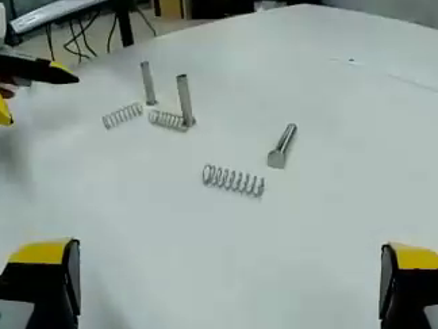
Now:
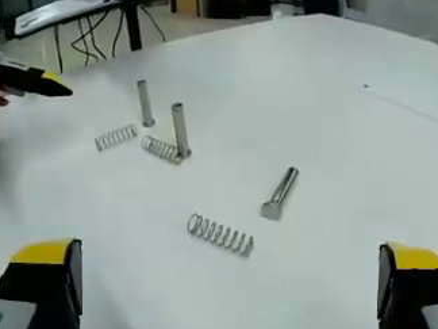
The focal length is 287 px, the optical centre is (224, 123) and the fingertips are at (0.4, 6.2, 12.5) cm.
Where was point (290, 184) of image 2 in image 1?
[291, 135]
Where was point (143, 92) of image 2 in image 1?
[147, 73]
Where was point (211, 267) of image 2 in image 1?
[222, 217]
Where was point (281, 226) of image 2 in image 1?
[287, 174]
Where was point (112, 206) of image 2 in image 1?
[126, 171]
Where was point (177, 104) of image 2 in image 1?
[181, 76]
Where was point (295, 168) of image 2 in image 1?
[294, 124]
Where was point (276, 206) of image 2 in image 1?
[281, 154]
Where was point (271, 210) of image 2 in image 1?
[276, 158]
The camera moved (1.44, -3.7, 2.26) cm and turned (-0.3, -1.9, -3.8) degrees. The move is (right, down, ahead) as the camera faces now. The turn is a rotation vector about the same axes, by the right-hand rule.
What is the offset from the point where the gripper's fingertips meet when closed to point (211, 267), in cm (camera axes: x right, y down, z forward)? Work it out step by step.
In image 1: (222, 217)
Lens distortion: too large to triangulate
Depth by eye ≈ 18.7 cm
Right of the camera ≈ -0.9 cm
Down from the camera ≈ 10.3 cm
From the fingertips = (right, down, depth) - fingertips = (-0.9, 10.3, 18.7) - (0.4, 6.2, 12.5) = (-1.3, 4.1, 6.2) cm
Would closing now pinch that exact spot? no
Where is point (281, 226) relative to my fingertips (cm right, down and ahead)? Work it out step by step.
In image 1: (287, 174)
Lens distortion: too large to triangulate
Depth by eye ≈ 21.7 cm
Right of the camera ≈ 4.6 cm
Down from the camera ≈ 8.3 cm
From the fingertips = (right, down, depth) - fingertips = (4.6, 8.3, 21.7) - (0.4, 6.2, 12.5) = (4.2, 2.1, 9.2) cm
Would closing now pinch that exact spot? no
